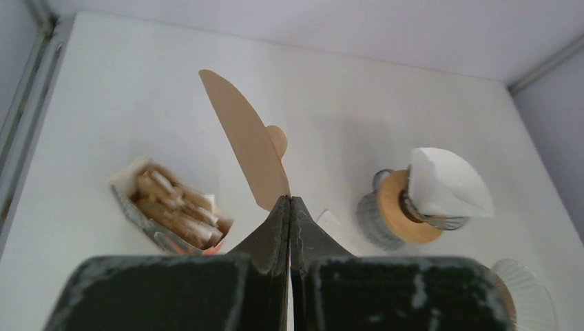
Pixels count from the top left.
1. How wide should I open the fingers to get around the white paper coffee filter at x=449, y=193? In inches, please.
About 4.3 inches
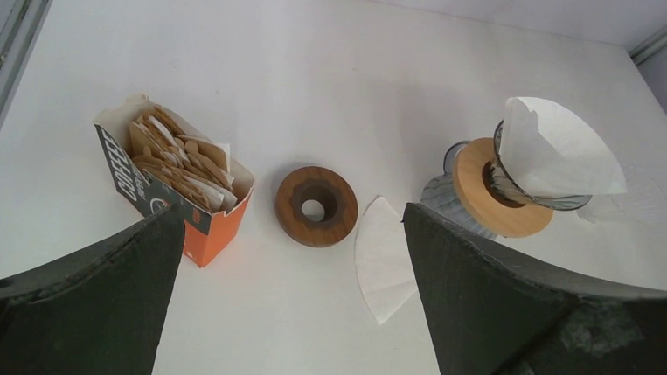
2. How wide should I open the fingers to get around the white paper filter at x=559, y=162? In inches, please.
About 4.2 inches
